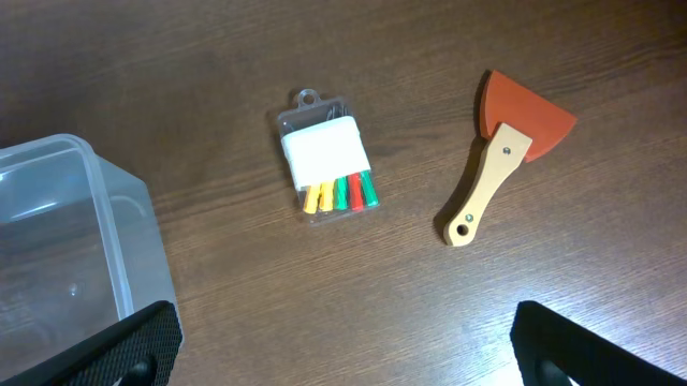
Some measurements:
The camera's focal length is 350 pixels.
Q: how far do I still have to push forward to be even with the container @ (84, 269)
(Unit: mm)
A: Roughly 188 millimetres.
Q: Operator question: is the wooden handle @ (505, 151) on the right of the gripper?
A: yes
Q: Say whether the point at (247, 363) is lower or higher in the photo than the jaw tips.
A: In the photo, the point at (247, 363) appears lower than the jaw tips.
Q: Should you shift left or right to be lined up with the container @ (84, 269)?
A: Left!
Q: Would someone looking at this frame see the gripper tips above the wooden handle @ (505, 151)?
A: No.
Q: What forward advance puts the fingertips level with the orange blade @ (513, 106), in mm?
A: 280 millimetres ahead.
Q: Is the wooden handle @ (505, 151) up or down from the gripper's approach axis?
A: Move down.
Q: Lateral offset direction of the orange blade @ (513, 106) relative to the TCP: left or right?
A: The answer is right.
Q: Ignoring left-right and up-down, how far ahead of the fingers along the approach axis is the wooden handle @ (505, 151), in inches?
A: 9.7 inches forward.
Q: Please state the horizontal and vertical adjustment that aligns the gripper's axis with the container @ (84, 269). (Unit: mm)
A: Go 239 millimetres left and 128 millimetres down.
